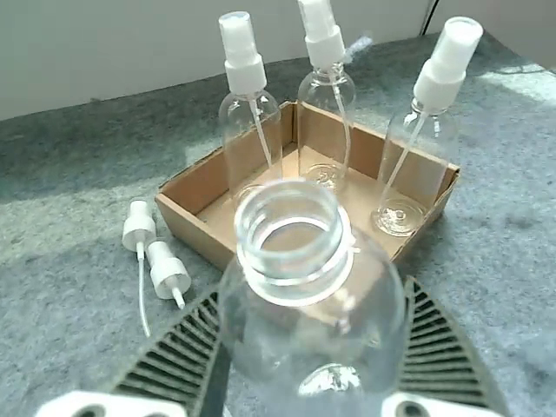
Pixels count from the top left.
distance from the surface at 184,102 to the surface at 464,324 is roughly 35.1 centimeters
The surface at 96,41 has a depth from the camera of 40.4 centimeters.
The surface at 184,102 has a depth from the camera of 43.5 centimeters.
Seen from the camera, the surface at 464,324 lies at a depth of 24.2 centimeters.
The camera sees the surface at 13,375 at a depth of 22.9 centimeters.
